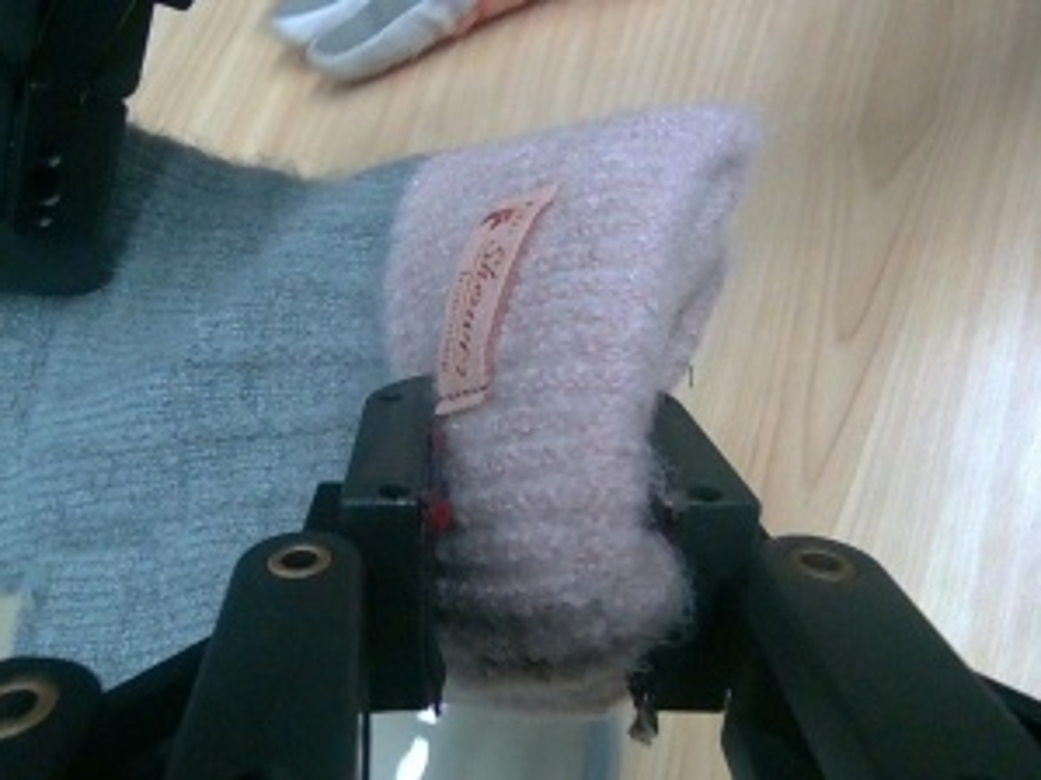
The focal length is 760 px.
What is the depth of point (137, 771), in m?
0.062
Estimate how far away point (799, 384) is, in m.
0.244
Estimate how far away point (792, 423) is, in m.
0.241
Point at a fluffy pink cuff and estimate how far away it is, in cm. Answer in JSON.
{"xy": [562, 586], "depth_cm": 8.3}
